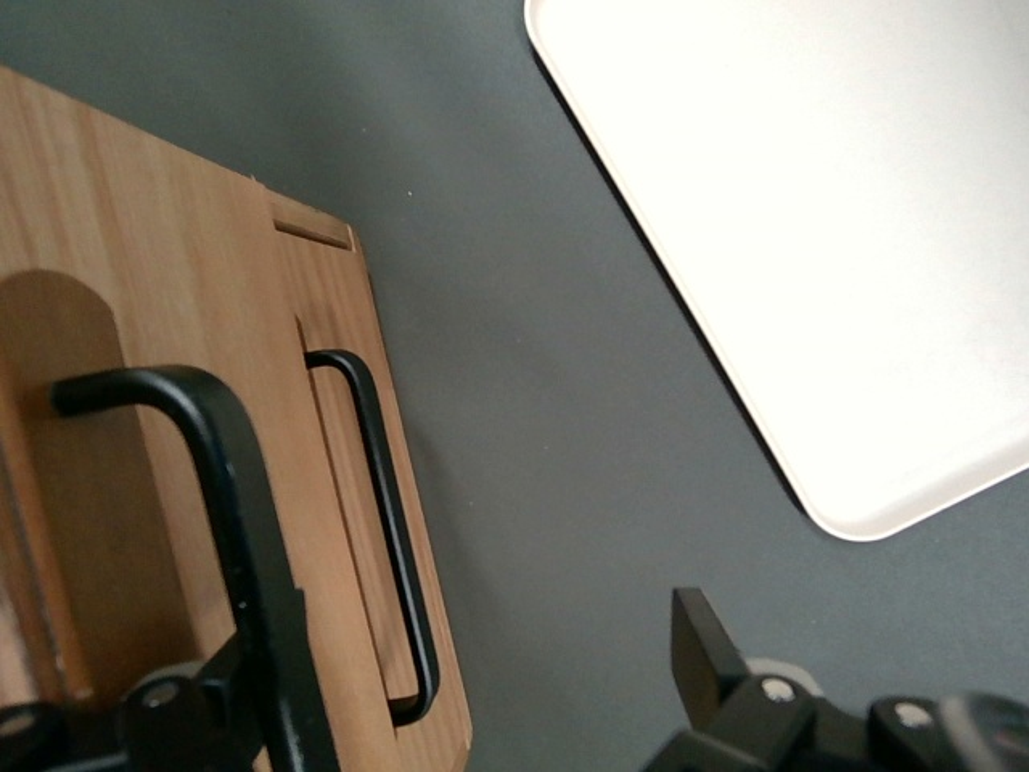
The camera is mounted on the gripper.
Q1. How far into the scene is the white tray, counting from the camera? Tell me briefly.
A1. The depth is 0.348 m.

